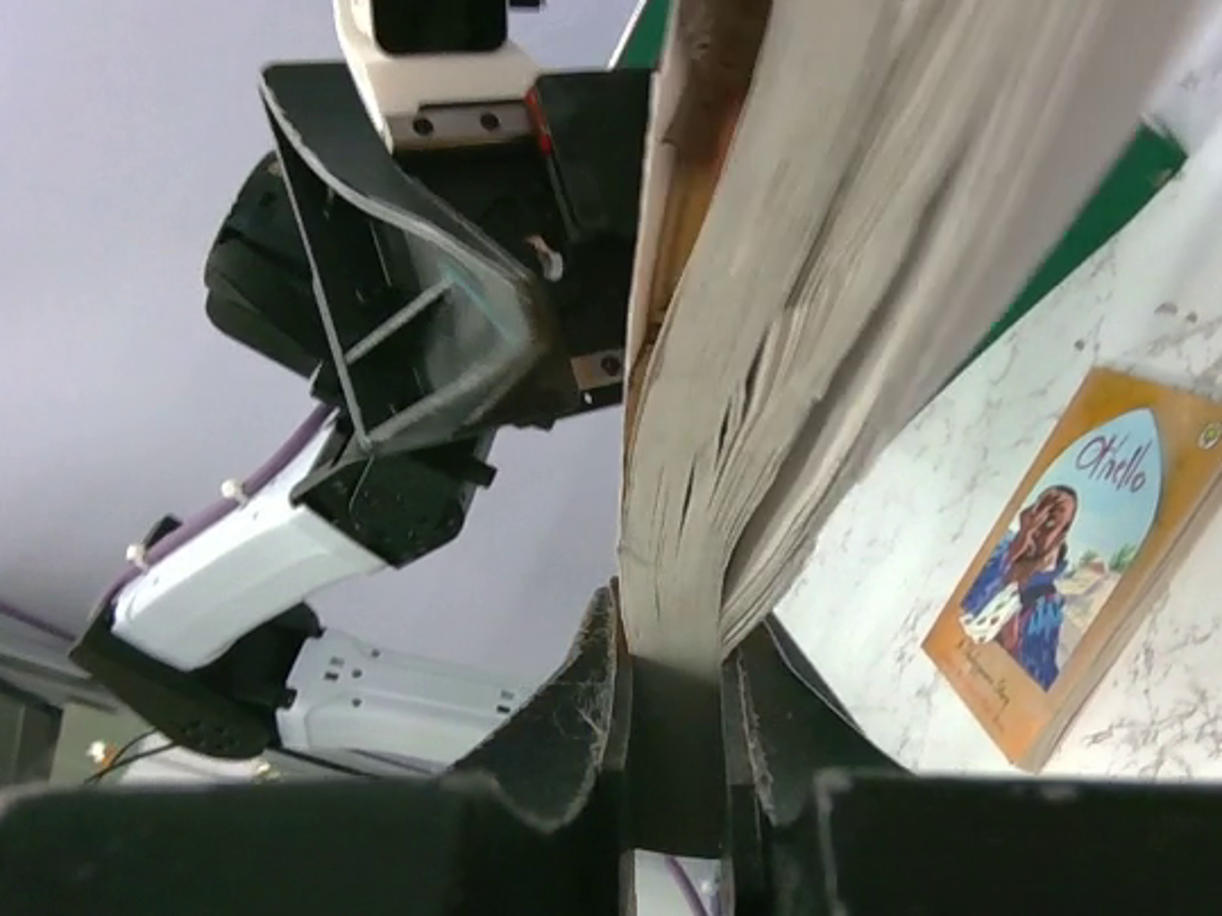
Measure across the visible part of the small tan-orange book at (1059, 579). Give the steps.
Actual size ≈ 19.7 cm
Endpoints: (972, 711), (1184, 392)
Size in the image = √((1184 − 972)² + (711 − 392)²) = 383 px
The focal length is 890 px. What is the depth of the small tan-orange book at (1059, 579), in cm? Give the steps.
Distance from the camera = focal length × actual size ÷ size in the image = 890 × 19.7 ÷ 383 = 45.8 cm
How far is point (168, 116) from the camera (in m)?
0.70
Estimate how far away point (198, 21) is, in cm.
68.7
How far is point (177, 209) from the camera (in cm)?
72.0
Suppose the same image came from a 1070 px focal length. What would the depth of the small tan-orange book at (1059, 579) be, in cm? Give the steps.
Distance from the camera = focal length × actual size ÷ size in the image = 1070 × 19.7 ÷ 383 = 55.0 cm
